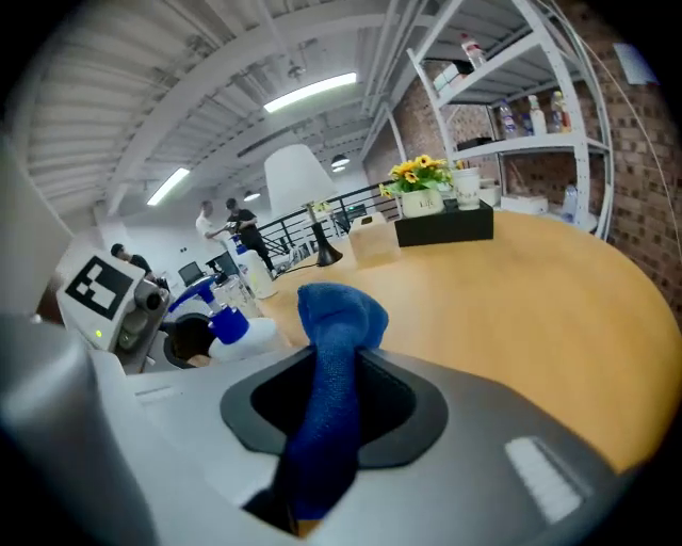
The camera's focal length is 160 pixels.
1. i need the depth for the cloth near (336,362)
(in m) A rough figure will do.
About 0.09 meters from the camera.
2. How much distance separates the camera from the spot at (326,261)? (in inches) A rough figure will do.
Somewhere near 20 inches.
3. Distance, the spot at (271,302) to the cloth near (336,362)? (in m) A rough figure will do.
0.38 meters
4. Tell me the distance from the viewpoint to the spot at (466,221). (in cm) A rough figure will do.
That's 32 centimeters.
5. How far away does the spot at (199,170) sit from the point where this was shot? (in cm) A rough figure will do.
Around 261 centimeters.
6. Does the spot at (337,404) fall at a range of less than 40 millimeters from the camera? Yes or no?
no
